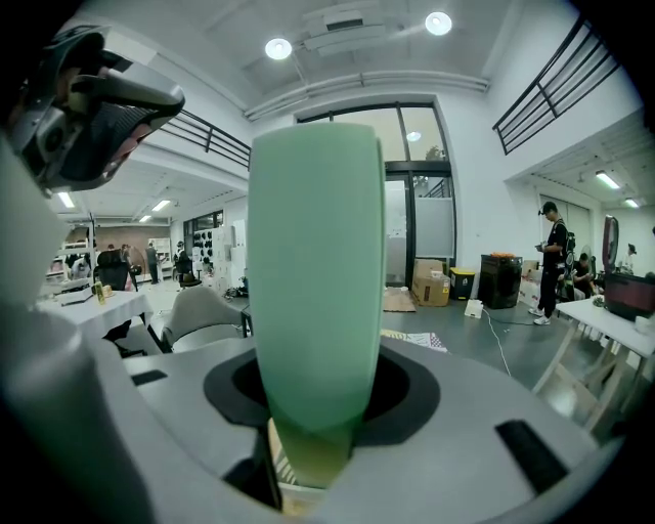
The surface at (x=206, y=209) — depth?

About 13.5 feet

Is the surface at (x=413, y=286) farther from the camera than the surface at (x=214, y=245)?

No

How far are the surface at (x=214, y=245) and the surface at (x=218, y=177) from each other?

About 6.0 feet

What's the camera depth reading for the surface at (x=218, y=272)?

About 11.6 feet

